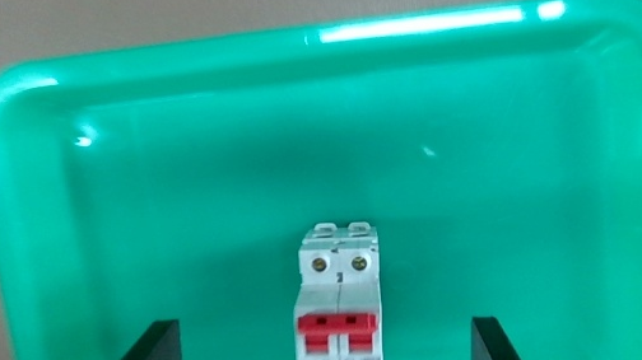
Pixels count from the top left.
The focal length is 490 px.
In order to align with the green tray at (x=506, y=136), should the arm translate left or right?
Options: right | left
right
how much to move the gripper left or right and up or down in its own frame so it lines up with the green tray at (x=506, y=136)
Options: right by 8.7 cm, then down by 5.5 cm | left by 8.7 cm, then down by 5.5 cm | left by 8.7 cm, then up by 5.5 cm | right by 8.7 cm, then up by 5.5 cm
right by 8.7 cm, then up by 5.5 cm
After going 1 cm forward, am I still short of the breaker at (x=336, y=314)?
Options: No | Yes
Yes
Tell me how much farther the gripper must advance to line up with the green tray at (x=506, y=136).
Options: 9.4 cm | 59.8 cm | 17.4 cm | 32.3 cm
9.4 cm
